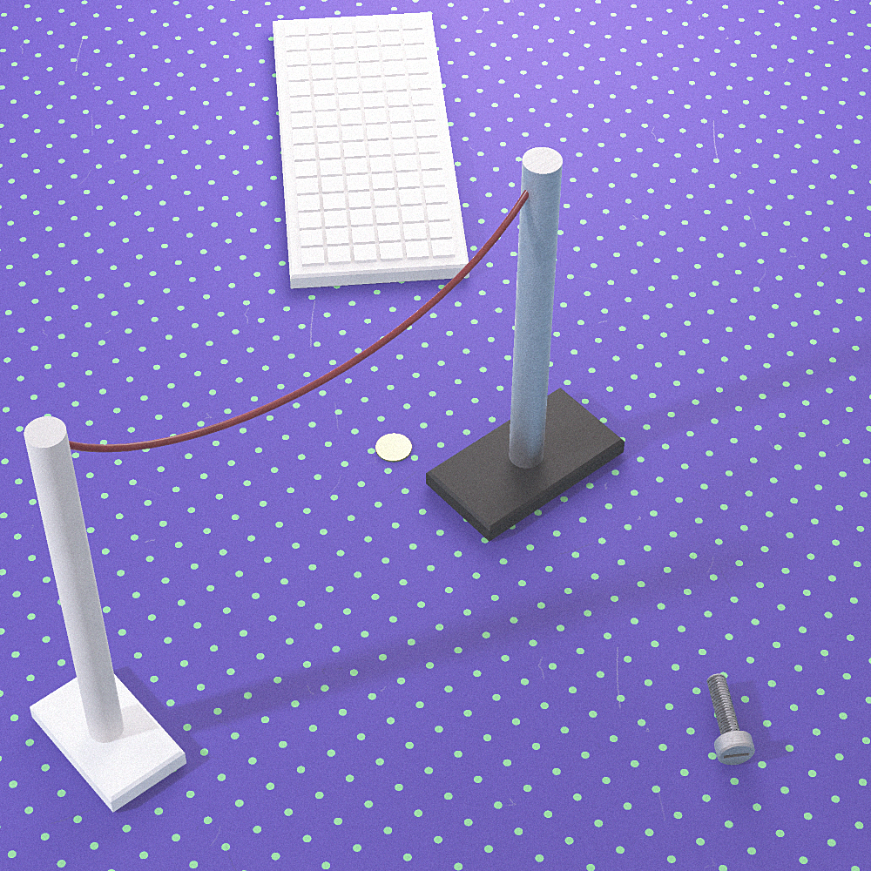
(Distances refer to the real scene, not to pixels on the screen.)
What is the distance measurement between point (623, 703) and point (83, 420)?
0.425 meters

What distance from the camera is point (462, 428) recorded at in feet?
4.675

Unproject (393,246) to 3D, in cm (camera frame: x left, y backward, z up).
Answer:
(3.1, -152.0, 13.8)

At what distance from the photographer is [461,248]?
4.996ft

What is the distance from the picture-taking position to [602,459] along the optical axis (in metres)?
1.395

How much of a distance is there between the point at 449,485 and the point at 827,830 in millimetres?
333

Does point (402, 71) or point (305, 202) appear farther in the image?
point (402, 71)

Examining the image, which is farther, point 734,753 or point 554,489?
point 554,489

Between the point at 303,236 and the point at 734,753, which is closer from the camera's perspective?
the point at 734,753

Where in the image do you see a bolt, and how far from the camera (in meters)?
[731, 736], 1.235 meters

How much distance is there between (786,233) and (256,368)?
0.411 m

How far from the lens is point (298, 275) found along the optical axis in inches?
59.23

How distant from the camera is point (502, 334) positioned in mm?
1484

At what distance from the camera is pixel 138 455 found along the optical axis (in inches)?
55.45

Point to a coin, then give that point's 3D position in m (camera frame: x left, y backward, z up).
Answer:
[393,448], at (0.029, -1.411, -0.009)

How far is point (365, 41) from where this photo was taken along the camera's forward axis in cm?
167.8

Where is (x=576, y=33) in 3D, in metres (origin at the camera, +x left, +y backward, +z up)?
(-0.115, -1.713, 0.330)

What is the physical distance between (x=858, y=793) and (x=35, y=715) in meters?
0.494

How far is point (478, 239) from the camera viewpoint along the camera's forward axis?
1.549m
